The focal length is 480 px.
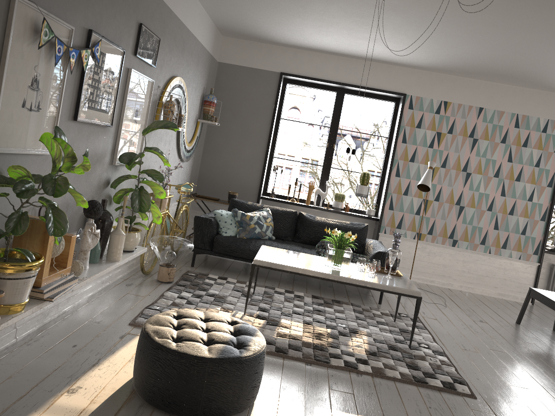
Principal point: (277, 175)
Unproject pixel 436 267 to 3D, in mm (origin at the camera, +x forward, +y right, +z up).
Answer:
(6898, 2288, -1325)

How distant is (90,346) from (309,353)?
151 centimetres

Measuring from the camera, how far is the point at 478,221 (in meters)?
6.85

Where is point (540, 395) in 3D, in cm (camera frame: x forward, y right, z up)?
(360, 197, -165)

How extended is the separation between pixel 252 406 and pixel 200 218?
2.96m

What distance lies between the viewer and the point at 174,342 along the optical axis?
8.46 feet

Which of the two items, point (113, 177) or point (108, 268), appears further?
point (113, 177)

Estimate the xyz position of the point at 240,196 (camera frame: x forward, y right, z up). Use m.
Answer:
(7.06, -0.54, -0.31)

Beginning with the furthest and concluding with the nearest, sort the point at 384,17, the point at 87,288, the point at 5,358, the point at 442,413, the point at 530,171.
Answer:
1. the point at 530,171
2. the point at 384,17
3. the point at 87,288
4. the point at 442,413
5. the point at 5,358

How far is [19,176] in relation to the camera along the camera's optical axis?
2559mm

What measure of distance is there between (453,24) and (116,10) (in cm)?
316

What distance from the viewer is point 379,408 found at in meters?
2.93

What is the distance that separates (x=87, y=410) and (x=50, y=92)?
1.74 m

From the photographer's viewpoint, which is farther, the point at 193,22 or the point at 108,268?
the point at 193,22

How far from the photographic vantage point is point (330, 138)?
7155 mm

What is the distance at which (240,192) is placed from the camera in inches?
278

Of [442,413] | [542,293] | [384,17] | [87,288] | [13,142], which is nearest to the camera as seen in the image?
[13,142]

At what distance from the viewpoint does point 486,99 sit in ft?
22.3

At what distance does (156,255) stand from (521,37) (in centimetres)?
417

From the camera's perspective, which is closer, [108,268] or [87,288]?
[108,268]

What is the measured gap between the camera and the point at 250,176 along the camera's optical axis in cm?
704

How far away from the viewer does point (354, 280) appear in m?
4.04

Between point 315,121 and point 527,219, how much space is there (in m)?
31.3
